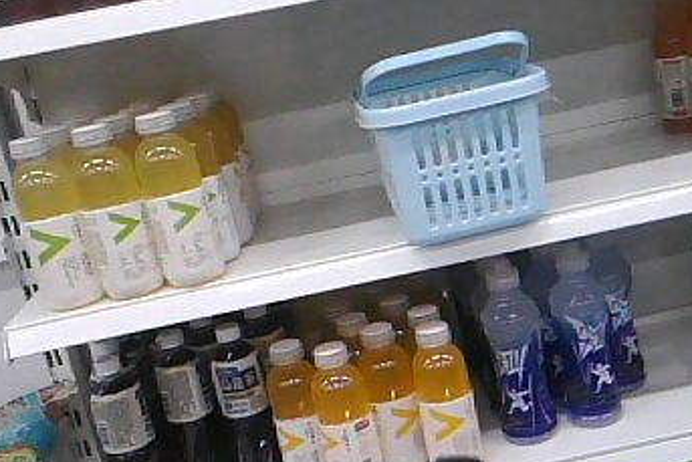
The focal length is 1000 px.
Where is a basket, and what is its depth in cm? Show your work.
Location: (448, 113)
Opposite edges: (379, 159), (538, 120)
Size in pixels = √((538 - 379)² + (159 - 120)²) = 164 px
Actual size ≈ 16.7 cm
Distance = focal length × actual size / size in pixels = 1000 × 16.7 / 164 = 101.8 cm
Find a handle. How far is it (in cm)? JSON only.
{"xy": [463, 49], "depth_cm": 99.1}
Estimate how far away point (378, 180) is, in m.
1.405
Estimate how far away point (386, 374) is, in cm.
116.0
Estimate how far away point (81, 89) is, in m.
1.330
